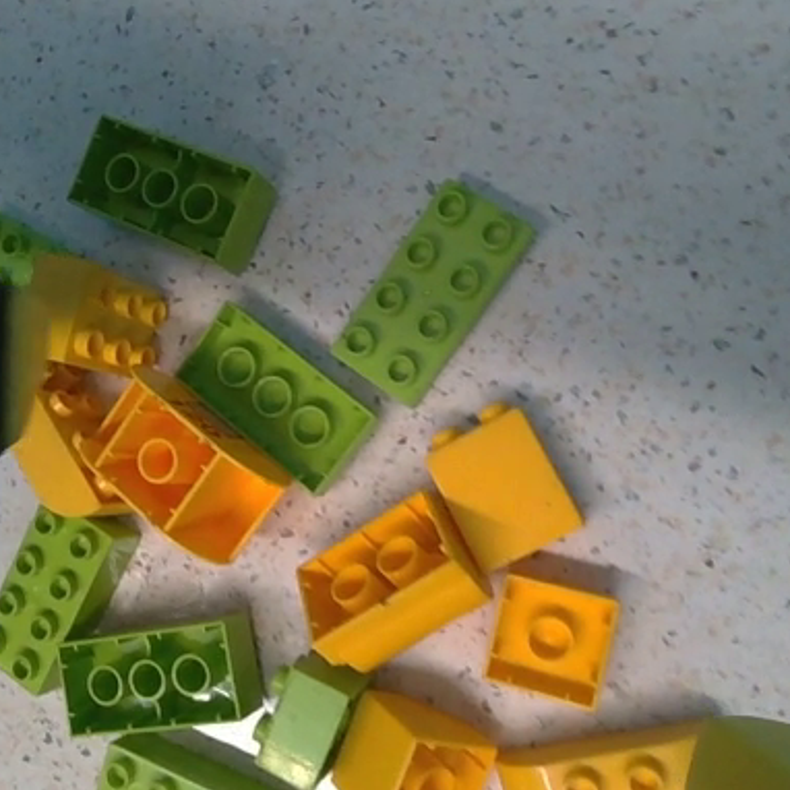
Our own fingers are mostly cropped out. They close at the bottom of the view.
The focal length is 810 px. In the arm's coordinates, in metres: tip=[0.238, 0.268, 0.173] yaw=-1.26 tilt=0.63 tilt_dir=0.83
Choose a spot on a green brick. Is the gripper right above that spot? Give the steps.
Green brick: pixel (464, 245)
Going straight down, the gripper lands at: (470, 620)
Error right in the image ~ 0.001 m
Error up in the image ~ 0.110 m
Image right, in the arm's axes = (cos(yaw), sin(yaw)) = (cos(-1.26), sin(-1.26)) = (0.306, -0.952)
Image up, in the arm's axes = (-sin(yaw), cos(yaw)) = (0.952, 0.306)
Move = error right * image right + error up * image up = 0.001 * (0.306, -0.952) + 0.110 * (0.952, 0.306) = (0.105, 0.033) m
Target = tip + move = (0.238, 0.268) + (0.105, 0.033) = (0.343, 0.301) m
Length of the move = sqrt(0.105**2 + 0.033**2) = 0.110 m
Lined up (within 0.02 m)? 0.110 >= 0.02, so no
